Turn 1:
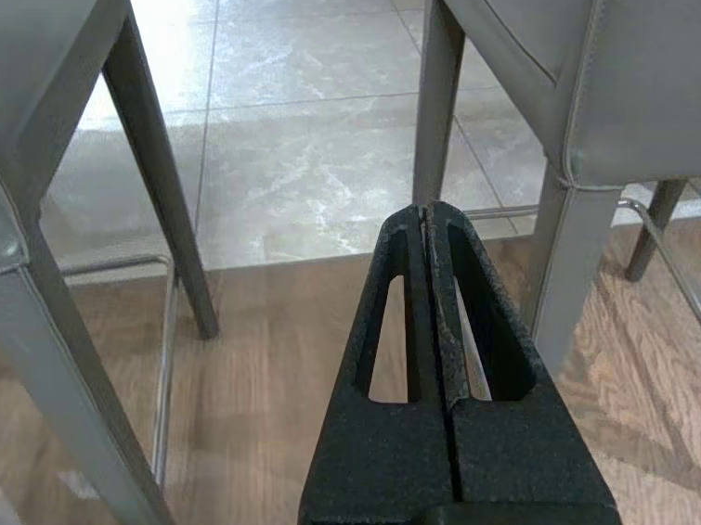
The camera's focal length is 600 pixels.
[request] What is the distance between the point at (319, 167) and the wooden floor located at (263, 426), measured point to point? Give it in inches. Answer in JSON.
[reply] {"answer_in": 24.3}
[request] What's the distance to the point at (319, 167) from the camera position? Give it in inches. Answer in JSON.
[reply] {"answer_in": 50.3}
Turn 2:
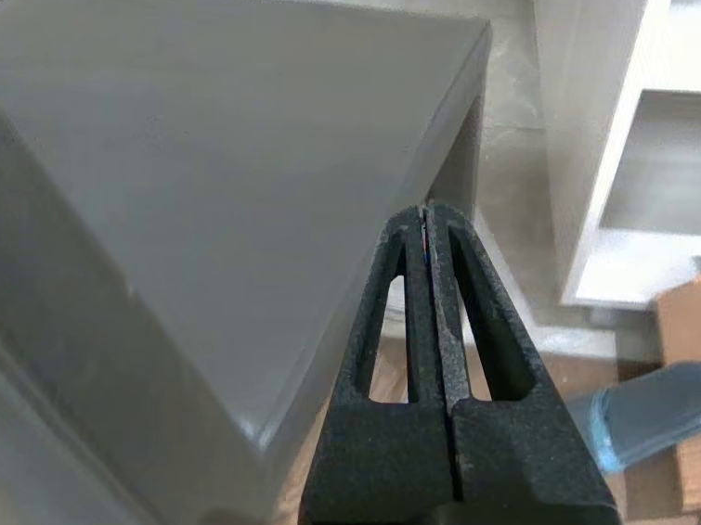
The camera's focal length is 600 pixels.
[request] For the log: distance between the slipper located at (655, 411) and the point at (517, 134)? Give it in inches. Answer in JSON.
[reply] {"answer_in": 29.6}
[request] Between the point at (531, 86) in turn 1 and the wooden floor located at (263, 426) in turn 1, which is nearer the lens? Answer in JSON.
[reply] {"answer": "point at (531, 86) in turn 1"}
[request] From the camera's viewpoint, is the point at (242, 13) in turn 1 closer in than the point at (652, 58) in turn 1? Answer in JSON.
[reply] {"answer": false}
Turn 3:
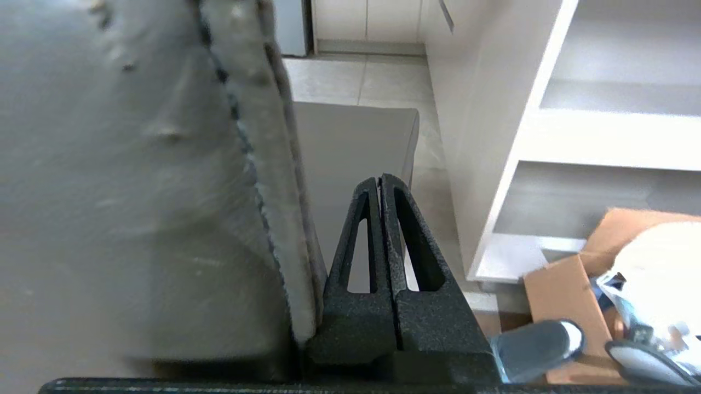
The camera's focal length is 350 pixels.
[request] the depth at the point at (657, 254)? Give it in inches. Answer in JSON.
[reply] {"answer_in": 23.1}
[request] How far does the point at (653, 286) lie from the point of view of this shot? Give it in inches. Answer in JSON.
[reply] {"answer_in": 22.9}
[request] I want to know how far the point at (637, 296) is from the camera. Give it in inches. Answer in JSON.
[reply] {"answer_in": 22.6}
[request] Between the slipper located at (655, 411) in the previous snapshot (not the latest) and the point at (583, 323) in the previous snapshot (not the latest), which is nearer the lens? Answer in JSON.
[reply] {"answer": "slipper located at (655, 411) in the previous snapshot (not the latest)"}
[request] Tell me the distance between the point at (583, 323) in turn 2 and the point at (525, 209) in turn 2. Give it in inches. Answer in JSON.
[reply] {"answer_in": 10.5}
